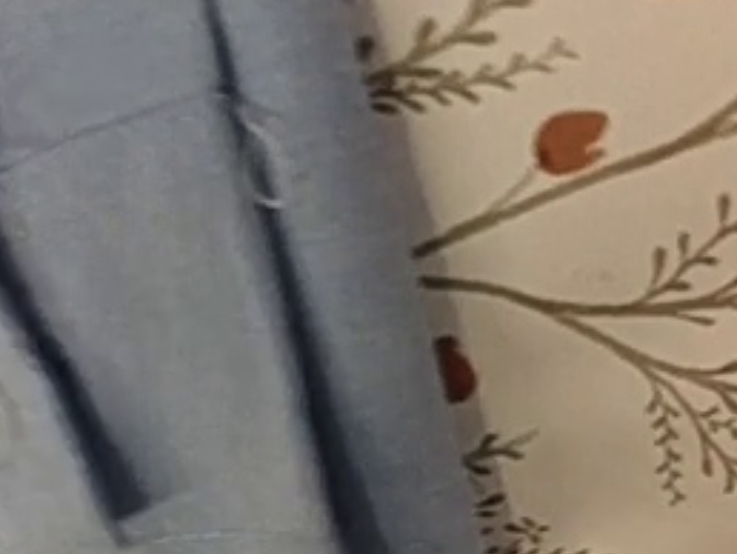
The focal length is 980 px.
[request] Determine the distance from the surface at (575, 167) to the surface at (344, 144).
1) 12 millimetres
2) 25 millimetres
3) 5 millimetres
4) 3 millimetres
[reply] 2
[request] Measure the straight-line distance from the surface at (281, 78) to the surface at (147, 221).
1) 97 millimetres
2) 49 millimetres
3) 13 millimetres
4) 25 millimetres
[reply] 4
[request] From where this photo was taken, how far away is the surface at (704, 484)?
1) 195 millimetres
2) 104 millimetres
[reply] 2
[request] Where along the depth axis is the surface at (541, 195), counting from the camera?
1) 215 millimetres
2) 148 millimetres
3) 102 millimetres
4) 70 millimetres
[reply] 3
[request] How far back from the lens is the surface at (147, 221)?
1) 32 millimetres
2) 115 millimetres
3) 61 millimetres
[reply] 2
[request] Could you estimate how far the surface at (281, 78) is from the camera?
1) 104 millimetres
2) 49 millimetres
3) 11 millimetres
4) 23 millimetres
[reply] 1
